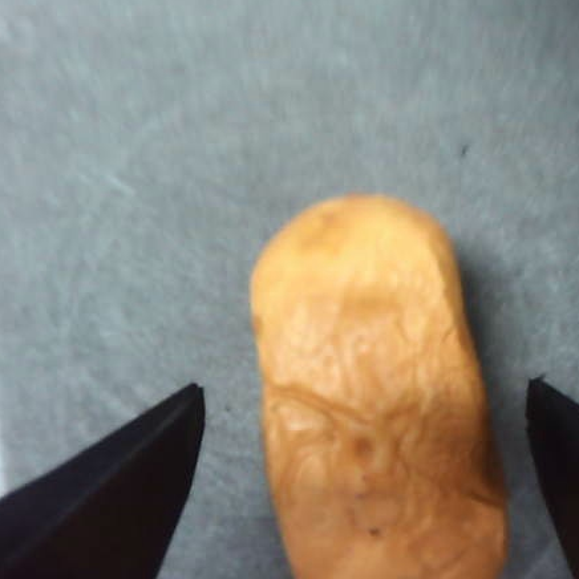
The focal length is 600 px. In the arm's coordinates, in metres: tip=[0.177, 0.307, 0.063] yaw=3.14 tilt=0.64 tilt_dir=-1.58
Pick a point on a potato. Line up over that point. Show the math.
Potato: at (376, 393)
Where the gripper would land: (369, 402)
Offset right in the picture ≈ 0.001 m
Offset up in the picture ≈ 0.001 m
Picture right, in the arm's axes = (cos(yaw), sin(yaw)) = (cos(3.14), sin(3.14)) = (-1.000, 0.002)
Picture up, in the arm's axes = (-sin(yaw), cos(yaw)) = (-0.002, -1.000)
Move = offset right · picture right + offset up · picture up = 0.001 · (-1.000, 0.002) + 0.001 · (-0.002, -1.000) = (-0.001, -0.001) m
Target = tip + move = (0.177, 0.307) + (-0.001, -0.001) = (0.176, 0.306) m
Distance to move = √((-0.001)² + (-0.001)²) = 0.001 m
Lined up already (within 0.02 m)? 0.001 < 0.02, so yes
